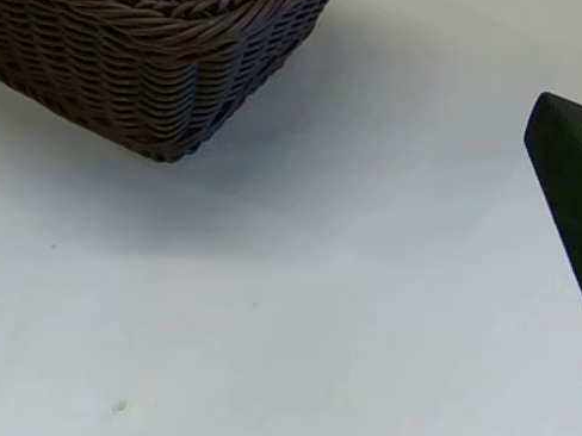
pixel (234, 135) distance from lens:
37 cm
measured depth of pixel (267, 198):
35 cm
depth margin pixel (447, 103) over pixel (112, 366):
13 cm
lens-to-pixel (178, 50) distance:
28 cm
